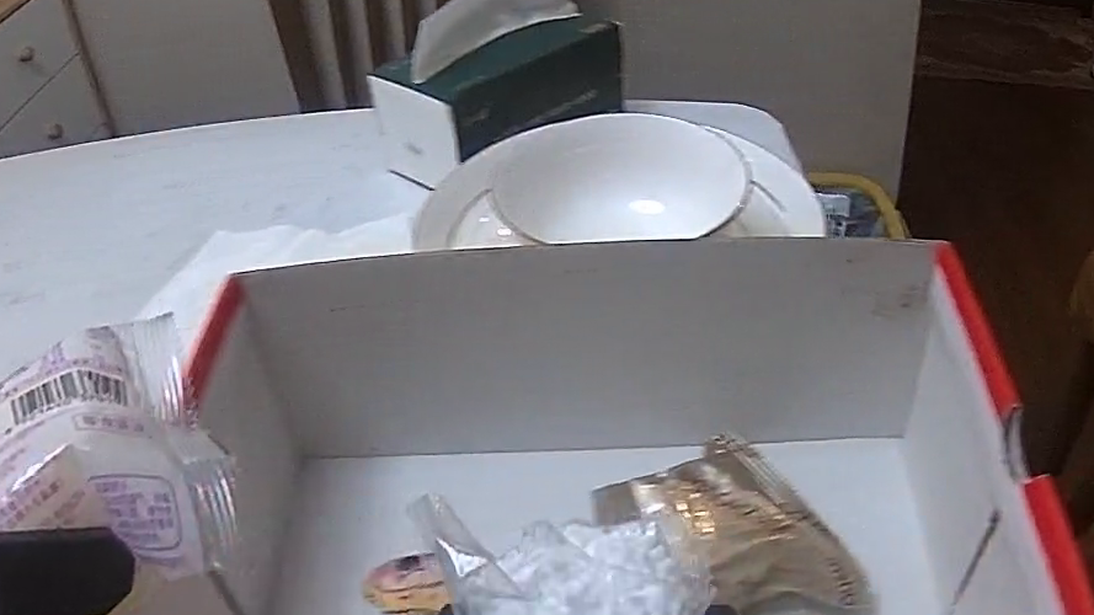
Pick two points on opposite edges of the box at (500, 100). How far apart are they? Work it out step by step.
True size: about 16.0 cm
Edge pixels: (381, 133), (620, 67)
Size in the image = sqrt((620 - 381)^2 + (133 - 67)^2) = 248 px
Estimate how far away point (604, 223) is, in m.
0.423
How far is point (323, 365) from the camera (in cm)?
36.5
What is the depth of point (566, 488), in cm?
38.5
